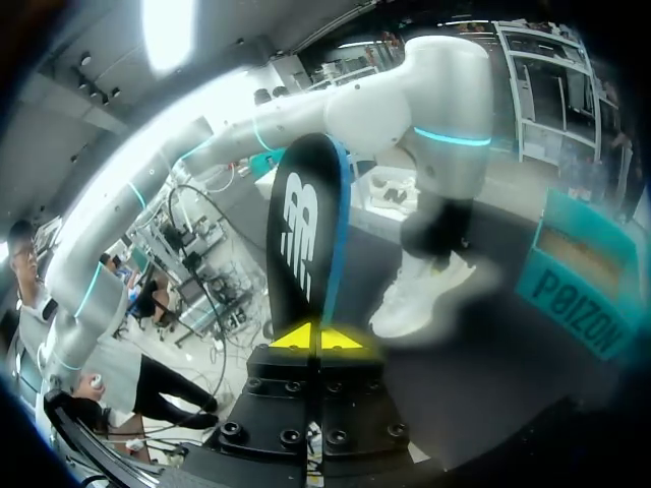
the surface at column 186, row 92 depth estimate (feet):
9.2
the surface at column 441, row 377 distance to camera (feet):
1.1
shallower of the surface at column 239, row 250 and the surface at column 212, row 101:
surface at column 239, row 250
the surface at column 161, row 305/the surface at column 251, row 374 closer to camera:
surface at column 251, row 374
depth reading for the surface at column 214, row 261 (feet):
9.1
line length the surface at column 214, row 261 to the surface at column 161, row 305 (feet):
4.1
